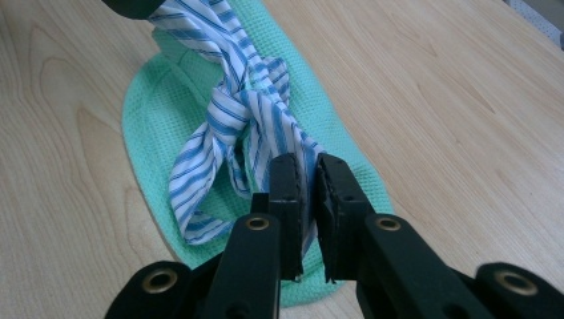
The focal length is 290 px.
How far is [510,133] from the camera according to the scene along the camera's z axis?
9.44 inches

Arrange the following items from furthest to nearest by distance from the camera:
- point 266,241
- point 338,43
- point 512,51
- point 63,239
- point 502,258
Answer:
point 512,51 → point 338,43 → point 502,258 → point 63,239 → point 266,241

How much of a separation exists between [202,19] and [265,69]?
31mm

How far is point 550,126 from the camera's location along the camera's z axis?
10.14 inches

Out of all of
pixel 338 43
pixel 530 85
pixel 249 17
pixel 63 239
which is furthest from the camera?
pixel 530 85

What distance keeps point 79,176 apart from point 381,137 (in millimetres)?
184

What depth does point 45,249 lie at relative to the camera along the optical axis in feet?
0.415

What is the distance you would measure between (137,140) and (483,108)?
0.886 ft

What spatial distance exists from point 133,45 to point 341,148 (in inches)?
5.93

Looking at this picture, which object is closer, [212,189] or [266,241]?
[266,241]

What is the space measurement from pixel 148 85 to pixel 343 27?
17.3 centimetres

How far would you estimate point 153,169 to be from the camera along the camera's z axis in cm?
15.1

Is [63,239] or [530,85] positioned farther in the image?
[530,85]

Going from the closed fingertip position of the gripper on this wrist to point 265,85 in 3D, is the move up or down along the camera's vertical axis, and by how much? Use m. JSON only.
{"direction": "up", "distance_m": 0.038}

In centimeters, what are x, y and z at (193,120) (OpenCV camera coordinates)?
(-5.1, -2.3, 16.9)

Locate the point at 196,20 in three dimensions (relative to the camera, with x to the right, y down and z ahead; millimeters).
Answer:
(-33, -54, 111)

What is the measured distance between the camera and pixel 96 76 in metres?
0.172

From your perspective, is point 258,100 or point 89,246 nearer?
point 258,100

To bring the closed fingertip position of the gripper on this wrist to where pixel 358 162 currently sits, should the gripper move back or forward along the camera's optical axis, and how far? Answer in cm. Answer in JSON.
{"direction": "forward", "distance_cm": 6.0}

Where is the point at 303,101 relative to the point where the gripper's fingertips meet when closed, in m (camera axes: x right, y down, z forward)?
(0.005, -0.043, 0.060)

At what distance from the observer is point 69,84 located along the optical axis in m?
0.165

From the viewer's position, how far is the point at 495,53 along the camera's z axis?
0.960 ft

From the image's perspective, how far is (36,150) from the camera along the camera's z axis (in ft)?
0.474

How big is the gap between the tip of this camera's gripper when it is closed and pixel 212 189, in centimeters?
5.7

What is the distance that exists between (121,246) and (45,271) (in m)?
0.030

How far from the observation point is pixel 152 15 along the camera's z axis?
11.0cm

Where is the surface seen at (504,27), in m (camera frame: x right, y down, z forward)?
(0.254, -0.151, 0.325)
